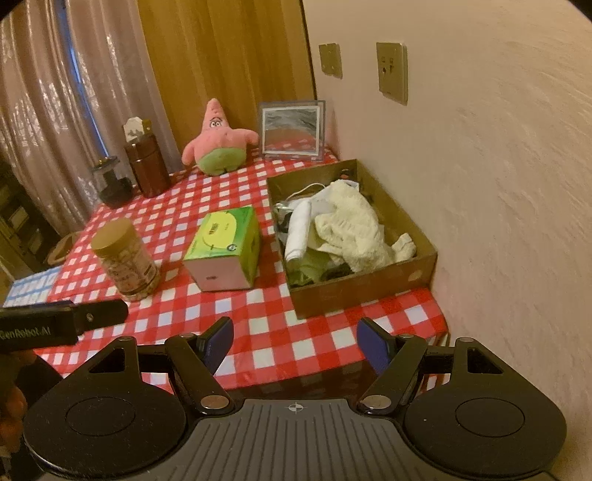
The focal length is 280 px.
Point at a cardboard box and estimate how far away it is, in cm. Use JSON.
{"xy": [221, 259], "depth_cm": 40.3}
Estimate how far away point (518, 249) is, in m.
0.19
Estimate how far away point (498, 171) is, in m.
0.20
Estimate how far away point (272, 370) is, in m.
0.34
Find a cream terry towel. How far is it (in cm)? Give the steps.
Position in the image: (350, 232)
Edges: (324, 241), (376, 216)
Apparent size = sqrt((376 - 324)^2 + (241 - 216)^2) = 58 px
Real size ≈ 9.1 cm
Distance from the camera = focal length * real size / apparent size = 280 * 9.1 / 58 = 43.9 cm
